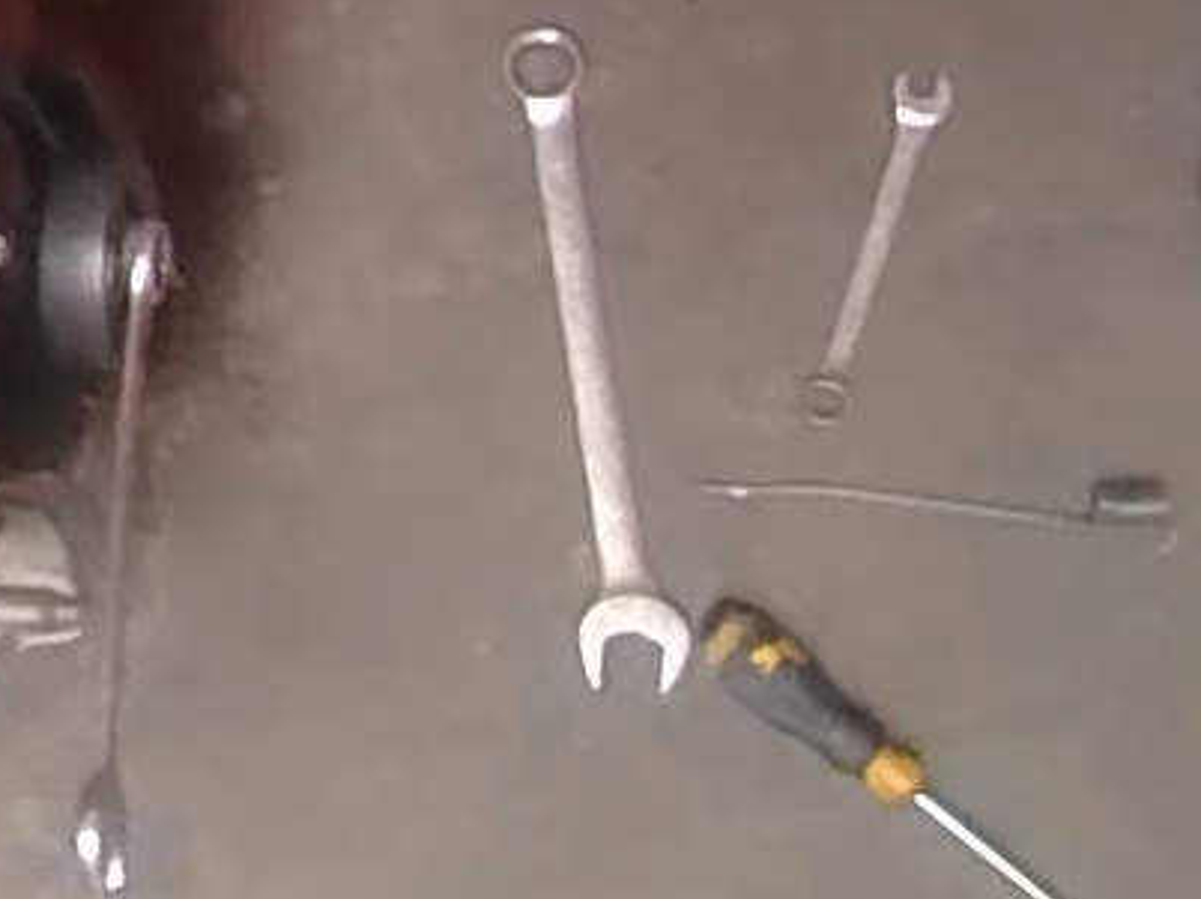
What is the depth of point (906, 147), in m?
0.821
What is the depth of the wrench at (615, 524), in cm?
83.7
